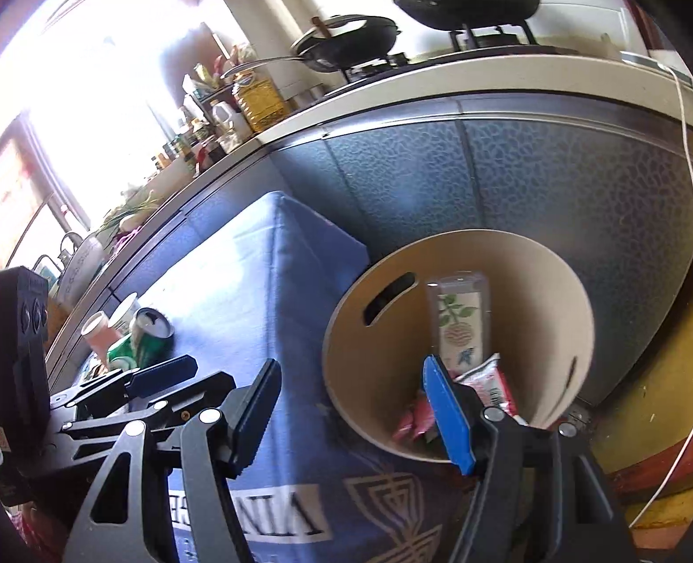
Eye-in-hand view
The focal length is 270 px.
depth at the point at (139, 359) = 0.24 meters
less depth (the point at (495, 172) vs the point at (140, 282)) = The point at (495, 172)
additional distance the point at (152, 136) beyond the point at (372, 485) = 0.86 meters
